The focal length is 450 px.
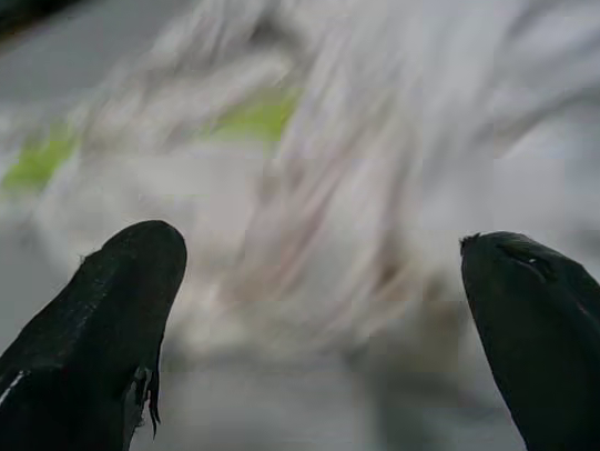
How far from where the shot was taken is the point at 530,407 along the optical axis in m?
0.08

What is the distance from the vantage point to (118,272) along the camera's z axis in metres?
0.07

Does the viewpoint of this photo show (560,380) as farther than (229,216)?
No

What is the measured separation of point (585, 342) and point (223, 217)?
0.16 m

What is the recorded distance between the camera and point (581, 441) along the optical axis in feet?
0.22

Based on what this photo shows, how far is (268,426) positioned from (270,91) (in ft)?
0.72

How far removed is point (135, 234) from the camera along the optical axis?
0.279 feet

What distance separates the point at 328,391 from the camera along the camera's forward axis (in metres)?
0.16

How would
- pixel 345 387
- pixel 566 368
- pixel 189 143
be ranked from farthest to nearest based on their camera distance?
pixel 189 143 → pixel 345 387 → pixel 566 368

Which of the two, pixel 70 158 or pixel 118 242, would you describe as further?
pixel 70 158

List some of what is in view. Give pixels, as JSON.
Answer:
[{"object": "garment", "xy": [347, 169]}]

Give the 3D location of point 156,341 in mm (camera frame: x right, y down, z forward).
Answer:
(-28, 22, 86)

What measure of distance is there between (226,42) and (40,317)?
1.138 feet

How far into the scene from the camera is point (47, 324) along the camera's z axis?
0.06 m

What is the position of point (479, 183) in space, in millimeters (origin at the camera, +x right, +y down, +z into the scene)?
(67, -16, 171)

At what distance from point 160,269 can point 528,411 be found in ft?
0.23

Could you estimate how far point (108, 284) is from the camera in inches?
2.69

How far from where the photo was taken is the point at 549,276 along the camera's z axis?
2.95 inches
